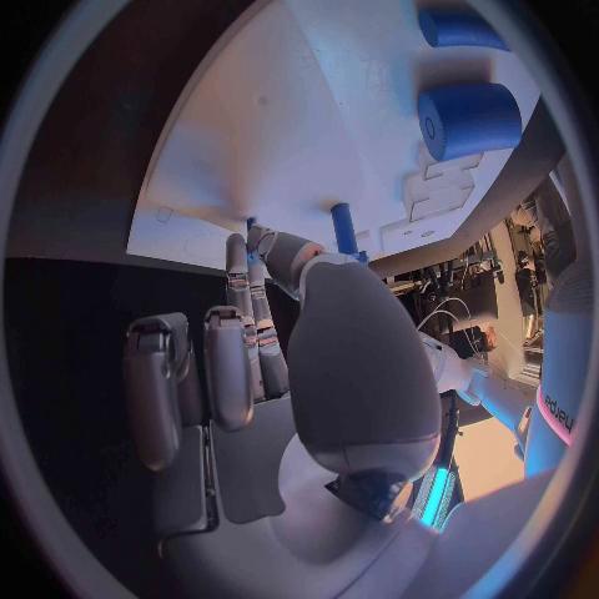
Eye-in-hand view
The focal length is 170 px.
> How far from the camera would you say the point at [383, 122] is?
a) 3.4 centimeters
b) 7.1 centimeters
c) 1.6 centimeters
b
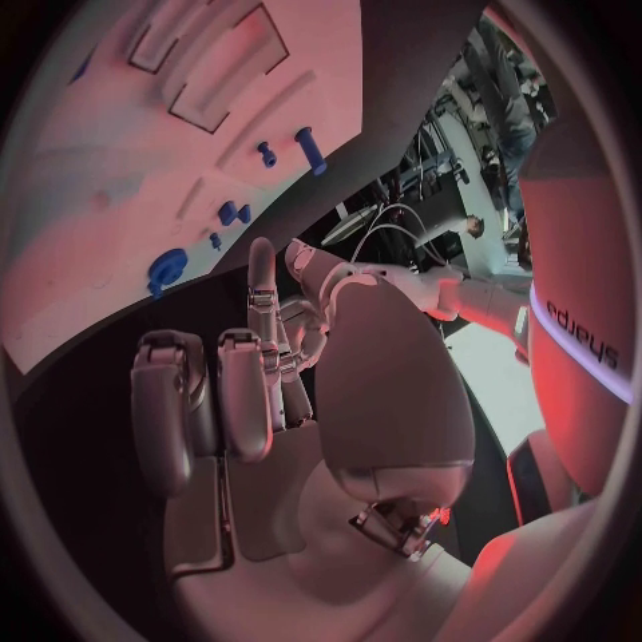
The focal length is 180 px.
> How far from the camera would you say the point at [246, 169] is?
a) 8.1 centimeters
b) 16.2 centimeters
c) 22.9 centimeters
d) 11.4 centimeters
b
